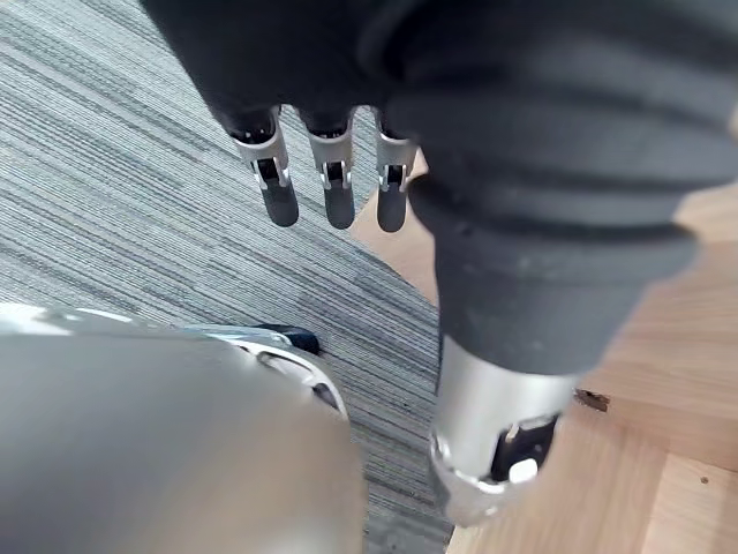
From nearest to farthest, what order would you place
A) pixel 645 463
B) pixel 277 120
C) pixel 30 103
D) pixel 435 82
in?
pixel 435 82, pixel 277 120, pixel 30 103, pixel 645 463

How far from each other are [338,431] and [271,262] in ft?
1.602

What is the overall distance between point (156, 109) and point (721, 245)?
2.378 feet

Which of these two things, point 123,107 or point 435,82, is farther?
point 123,107

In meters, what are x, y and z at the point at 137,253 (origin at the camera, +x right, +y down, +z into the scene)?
(-0.374, -0.054, 0.543)

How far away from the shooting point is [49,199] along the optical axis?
515 millimetres

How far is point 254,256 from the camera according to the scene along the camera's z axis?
0.591 metres

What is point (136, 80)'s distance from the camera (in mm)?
566

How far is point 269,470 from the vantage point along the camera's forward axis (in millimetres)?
98

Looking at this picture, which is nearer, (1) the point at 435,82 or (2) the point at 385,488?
(1) the point at 435,82

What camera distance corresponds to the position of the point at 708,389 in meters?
0.348

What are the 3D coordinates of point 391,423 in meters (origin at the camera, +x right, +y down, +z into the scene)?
(0.021, 0.242, 0.631)

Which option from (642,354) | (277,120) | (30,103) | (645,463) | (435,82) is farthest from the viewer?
(645,463)

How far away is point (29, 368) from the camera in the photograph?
0.084 m

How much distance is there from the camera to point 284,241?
1.994 ft

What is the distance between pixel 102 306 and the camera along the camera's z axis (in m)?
0.522

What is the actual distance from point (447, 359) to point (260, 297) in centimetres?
56.6

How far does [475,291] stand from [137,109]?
711mm

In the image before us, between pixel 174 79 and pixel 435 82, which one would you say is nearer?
pixel 435 82

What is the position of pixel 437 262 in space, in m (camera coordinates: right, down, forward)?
(0.009, -0.004, 0.055)

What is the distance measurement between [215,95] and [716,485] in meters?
0.921

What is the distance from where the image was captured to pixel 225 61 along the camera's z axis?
5.9cm

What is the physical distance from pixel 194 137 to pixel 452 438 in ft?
2.194
